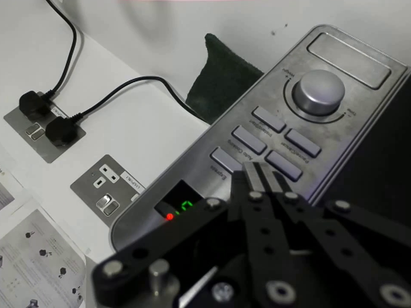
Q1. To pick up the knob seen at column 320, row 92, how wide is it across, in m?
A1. 0.031 meters

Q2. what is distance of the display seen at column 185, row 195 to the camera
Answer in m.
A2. 0.175 meters

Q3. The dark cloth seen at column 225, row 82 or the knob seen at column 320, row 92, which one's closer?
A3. the knob

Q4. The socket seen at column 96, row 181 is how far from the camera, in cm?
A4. 50.5 centimeters

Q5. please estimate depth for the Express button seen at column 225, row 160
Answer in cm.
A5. 18.4 centimeters

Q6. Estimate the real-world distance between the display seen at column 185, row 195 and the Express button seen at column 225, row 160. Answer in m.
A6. 0.034 meters

